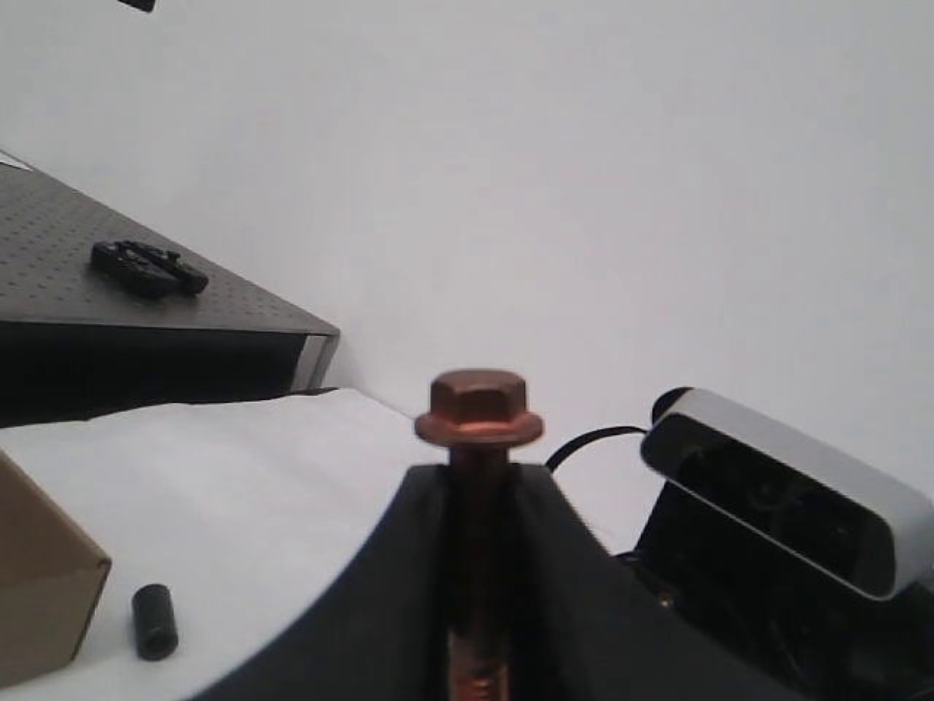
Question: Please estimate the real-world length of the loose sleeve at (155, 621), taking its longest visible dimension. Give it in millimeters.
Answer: 38

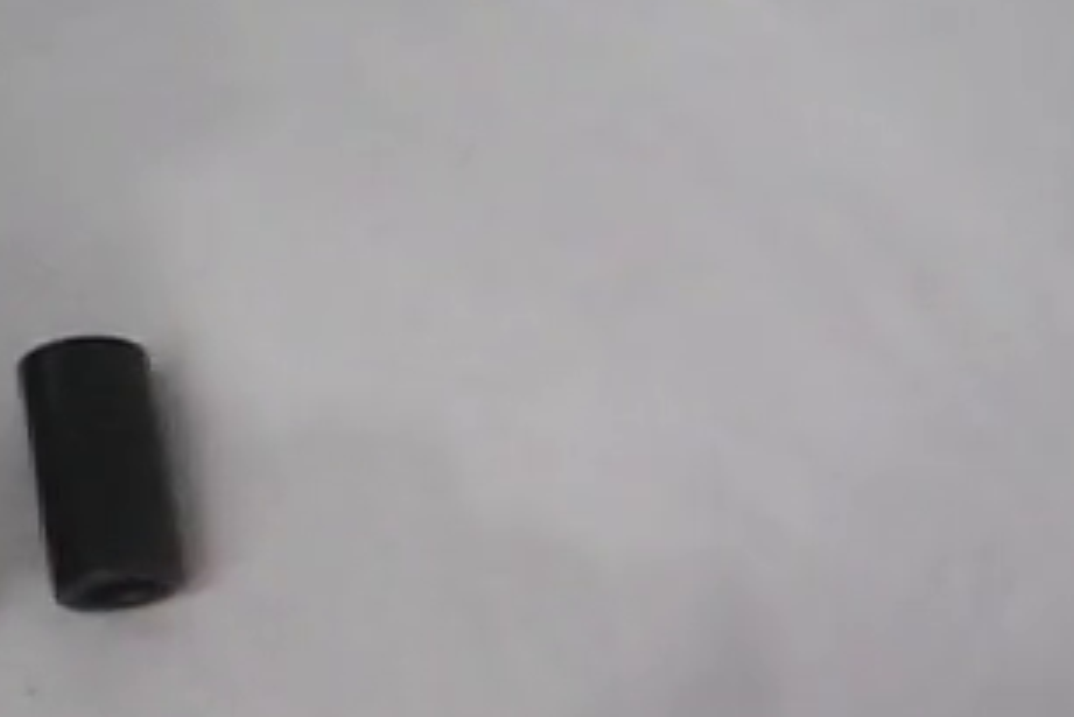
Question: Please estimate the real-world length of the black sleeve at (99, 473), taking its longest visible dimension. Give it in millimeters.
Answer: 40

